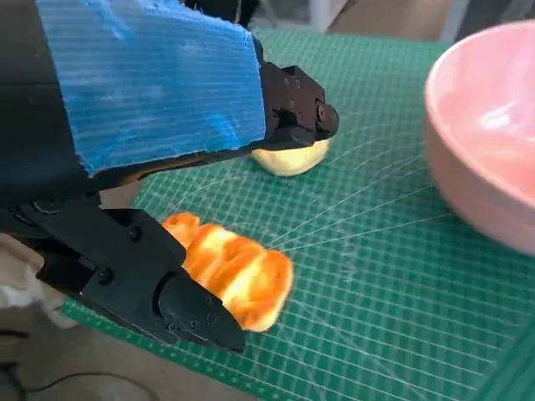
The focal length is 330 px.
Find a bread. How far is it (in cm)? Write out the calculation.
Position in the image: (292, 162)
Opposite edges: (261, 164), (324, 155)
Span in the image = √((324 - 261)² + (164 - 155)²) = 64 px
Physical span ≈ 5.9 cm
Distance from the camera = focal length × physical span / span in the image = 330 × 5.9 / 64 = 30.4 cm
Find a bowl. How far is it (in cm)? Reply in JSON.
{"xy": [480, 85], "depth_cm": 27.3}
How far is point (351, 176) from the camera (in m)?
0.307
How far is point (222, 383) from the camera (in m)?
0.222
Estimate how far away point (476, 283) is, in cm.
23.9
